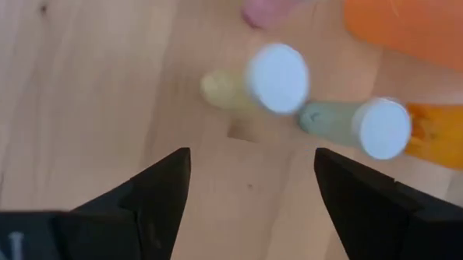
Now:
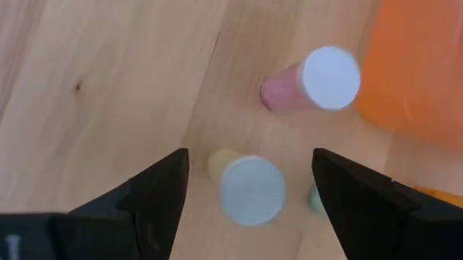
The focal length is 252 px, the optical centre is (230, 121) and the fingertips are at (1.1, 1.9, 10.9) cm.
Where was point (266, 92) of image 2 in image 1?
[248, 7]
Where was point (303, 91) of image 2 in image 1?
out of view
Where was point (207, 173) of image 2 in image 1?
[203, 100]
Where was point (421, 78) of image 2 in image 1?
out of view
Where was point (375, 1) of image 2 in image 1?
out of view
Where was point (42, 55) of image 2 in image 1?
out of view
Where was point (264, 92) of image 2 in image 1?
[246, 8]
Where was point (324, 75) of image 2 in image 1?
out of view
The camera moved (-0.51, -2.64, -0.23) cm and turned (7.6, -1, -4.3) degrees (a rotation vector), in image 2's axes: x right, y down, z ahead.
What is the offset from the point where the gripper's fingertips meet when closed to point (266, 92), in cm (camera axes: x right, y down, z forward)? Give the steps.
In image 1: (248, 7)
Lens distortion: small
With the camera's turn undone = (248, 7) rotated by (-7.6, 1, 4.3) degrees = (258, 47)
Disparity in y = 47 - 92 = -45 px
Pixels from centre = 47 - 121 = -74 px
Depth = (focal length × move down - pixels from centre × move ahead) / disparity = (252 × (-2.64) - (-74) × (-0.23)) / (-45) = (-665.28 - 17.02) / (-45) = -682.3 / (-45) = 15.2 cm
Right of the camera = (x - centre x) × depth / focal length = (266 - 230) × 15.2 / 252 = 2.2 cm
Down from the camera = (y - centre y) × depth / focal length = (92 - 121) × 15.2 / 252 = -1.7 cm
Offset = (right, down, depth) - fingertips = (2.2, -1.7, 15.2) - (1.1, 1.9, 10.9) = (1.1, -3.6, 4.3) cm
Would the fingertips close on that exact spot? no
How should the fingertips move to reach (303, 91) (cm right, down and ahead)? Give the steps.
In image 1: out of view, so can't triangulate
Depth ≈ 10.4 cm
Right of the camera = (x - centre x) × depth / focal length = (303 - 230) × 10.4 / 252 = 3.0 cm
Down from the camera = (y - centre y) × depth / focal length = (91 - 121) × 10.4 / 252 = -1.2 cm
Offset = (right, down, depth) - fingertips = (3.0, -1.2, 10.4) - (1.1, 1.9, 10.9) = (1.9, -3.1, -0.5) cm
Would the fingertips close on that exact spot? no
